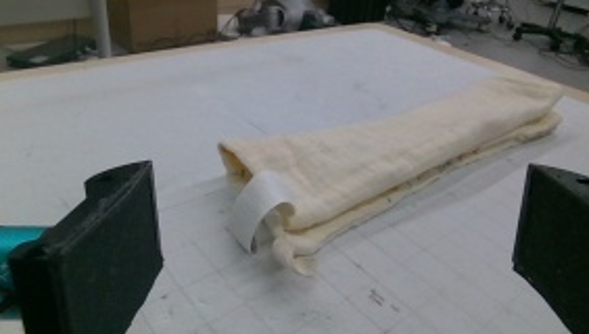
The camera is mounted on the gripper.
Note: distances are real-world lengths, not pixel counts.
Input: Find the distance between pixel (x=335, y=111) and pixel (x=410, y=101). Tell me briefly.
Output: The distance is about 3.3 inches.
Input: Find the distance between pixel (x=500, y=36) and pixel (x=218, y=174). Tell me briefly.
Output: The distance is about 144.2 inches.
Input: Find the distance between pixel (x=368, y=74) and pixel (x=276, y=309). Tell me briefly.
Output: The distance is about 12.9 inches.
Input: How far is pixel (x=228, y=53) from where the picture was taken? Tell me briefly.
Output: Estimated at 19.1 inches.
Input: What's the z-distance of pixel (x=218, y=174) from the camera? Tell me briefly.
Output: Maybe 11.3 inches.
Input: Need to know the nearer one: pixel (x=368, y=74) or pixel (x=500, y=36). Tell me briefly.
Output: Pixel (x=368, y=74) is nearer.
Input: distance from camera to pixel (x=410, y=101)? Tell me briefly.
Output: That's 16.5 inches.
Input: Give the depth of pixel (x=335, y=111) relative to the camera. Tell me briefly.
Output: Maybe 15.1 inches.
